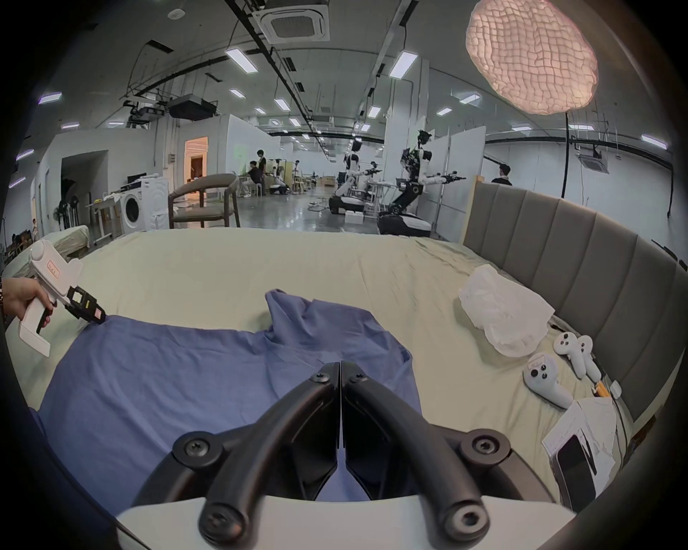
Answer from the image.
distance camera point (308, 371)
25.4 cm

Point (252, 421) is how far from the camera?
17.6 cm

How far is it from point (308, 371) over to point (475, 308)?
34.0 cm

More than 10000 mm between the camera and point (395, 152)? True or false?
false

